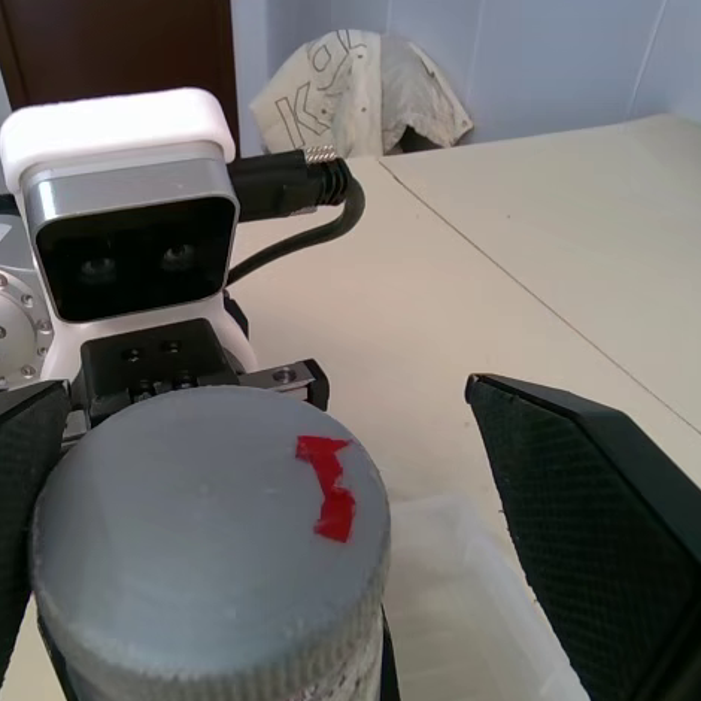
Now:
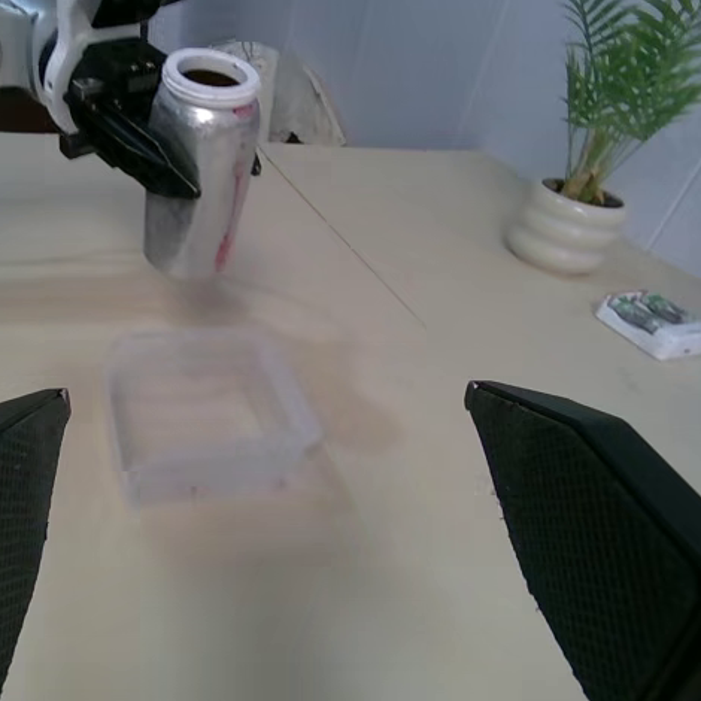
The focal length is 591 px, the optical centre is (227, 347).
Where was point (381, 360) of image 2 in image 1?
hidden
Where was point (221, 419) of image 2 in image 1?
[418, 635]
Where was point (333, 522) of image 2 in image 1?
out of view
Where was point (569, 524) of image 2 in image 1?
on the gripper
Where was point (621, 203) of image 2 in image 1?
out of view
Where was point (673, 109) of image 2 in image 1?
out of view
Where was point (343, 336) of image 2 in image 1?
hidden
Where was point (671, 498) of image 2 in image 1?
on the gripper
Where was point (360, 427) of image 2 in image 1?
hidden
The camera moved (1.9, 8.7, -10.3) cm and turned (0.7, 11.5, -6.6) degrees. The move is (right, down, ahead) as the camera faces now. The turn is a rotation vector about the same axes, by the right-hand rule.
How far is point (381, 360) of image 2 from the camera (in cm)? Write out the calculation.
Same point in image 1: hidden, so can't triangulate
Estimated depth ≈ 43.2 cm
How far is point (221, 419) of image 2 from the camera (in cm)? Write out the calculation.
Same point in image 1: (418, 635)
Lens distortion: small
With the camera's turn undone = (418, 635) rotated by (-0.7, -11.5, 6.6) degrees = (261, 646)
Disparity in y = 646 - 419 = 227 px
Pixels from centre = 646 - 347 = 299 px
Depth = (focal length × move down - pixels from centre × move ahead) / disparity = (591 × 8.7 - 299 × (-10.3)) / 227 = (5141.7 - (-3079.7)) / 227 = 8221.4 / 227 = 36.2 cm
